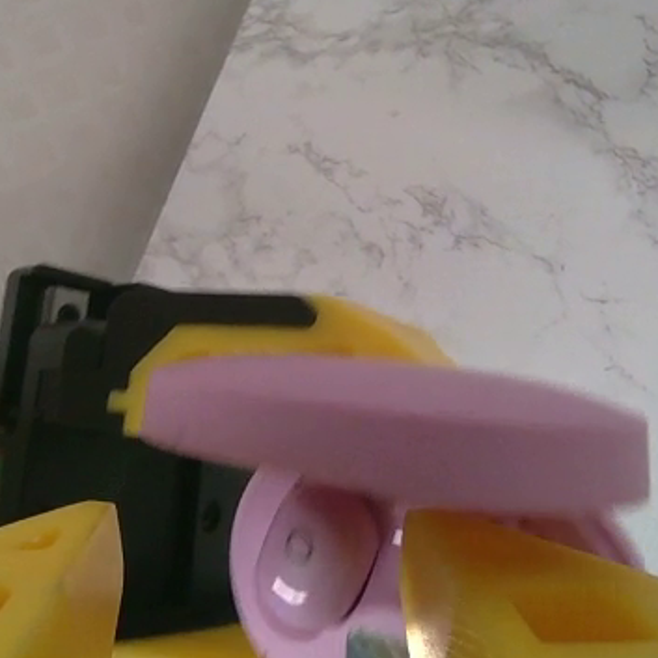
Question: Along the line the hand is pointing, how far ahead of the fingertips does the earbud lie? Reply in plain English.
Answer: Approx. 0.7 centimeters.

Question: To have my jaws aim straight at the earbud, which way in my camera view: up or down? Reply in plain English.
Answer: Down, in its own frame.

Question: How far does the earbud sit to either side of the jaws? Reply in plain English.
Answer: Estimate: 0.8 centimeters to the right.

